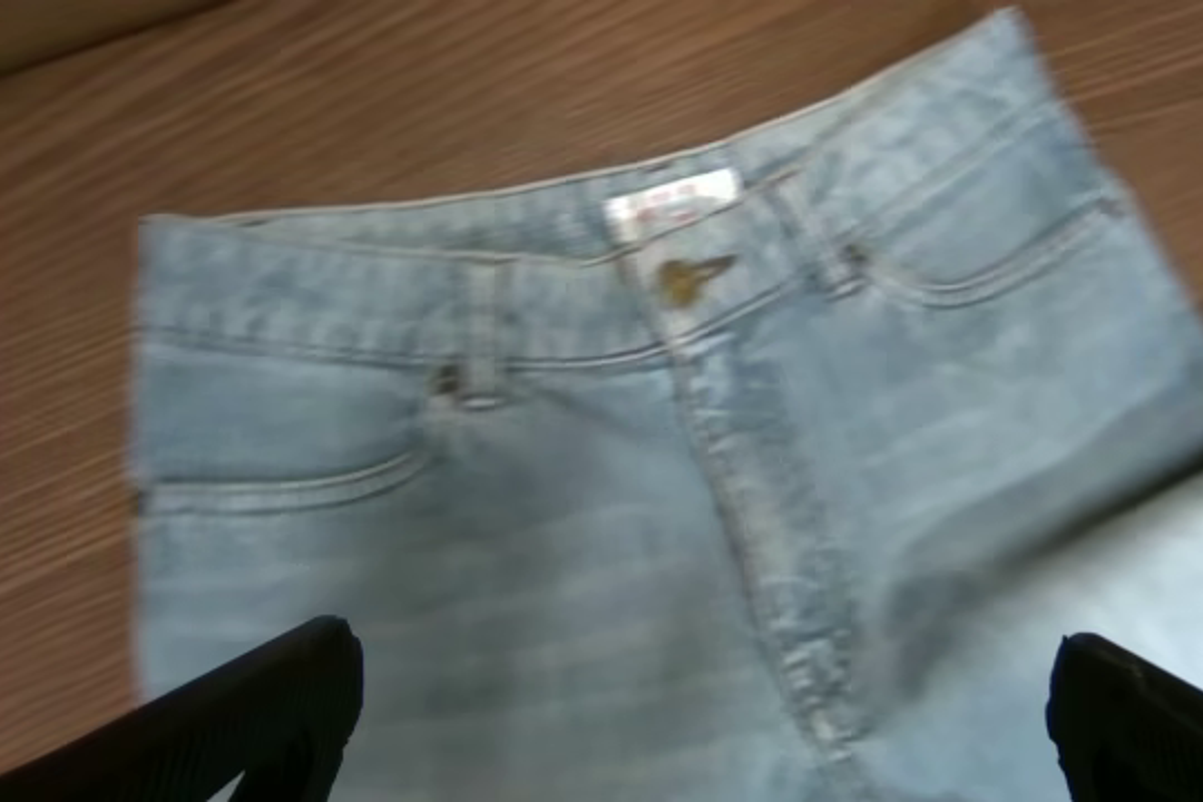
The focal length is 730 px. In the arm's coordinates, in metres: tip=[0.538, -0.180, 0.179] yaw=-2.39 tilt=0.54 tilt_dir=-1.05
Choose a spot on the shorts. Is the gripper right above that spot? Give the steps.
Shorts: at (660, 464)
Where the gripper would land: (641, 524)
Gap right in the image ≈ 0.007 m
Gap up in the image ≈ 0.022 m
Image right, in the arm's axes = (cos(yaw), sin(yaw)) = (cos(-2.39), sin(-2.39)) = (-0.731, -0.683)
Image up, in the arm's axes = (-sin(yaw), cos(yaw)) = (0.683, -0.731)
Move = gap right × image right + gap up × image up = 0.007 × (-0.731, -0.683) + 0.022 × (0.683, -0.731) = (0.010, -0.021) m
New position = tip + move = (0.538, -0.180) + (0.010, -0.021) = (0.548, -0.201) m
Length of the move = √(0.010² + (-0.021)²) = 0.023 m
Lined up (within 0.02 m)? 0.023 ≥ 0.02, so no
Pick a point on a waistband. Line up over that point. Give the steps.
Waistband: at (437, 279)
Where the gripper would land: (641, 524)
Gap right in the image ≈ -0.078 m
Gap up in the image ≈ 0.091 m
Image right, in the arm's axes = (cos(yaw), sin(yaw)) = (cos(-2.39), sin(-2.39)) = (-0.731, -0.683)
Image up, in the arm's axes = (-sin(yaw), cos(yaw)) = (0.683, -0.731)
Move = gap right × image right + gap up × image up = -0.078 × (-0.731, -0.683) + 0.091 × (0.683, -0.731) = (0.119, -0.013) m
New position = tip + move = (0.538, -0.180) + (0.119, -0.013) = (0.657, -0.193) m
Length of the move = √(0.119² + (-0.013)²) = 0.120 m
Lined up already (within 0.02 m)? 0.120 ≥ 0.02, so no
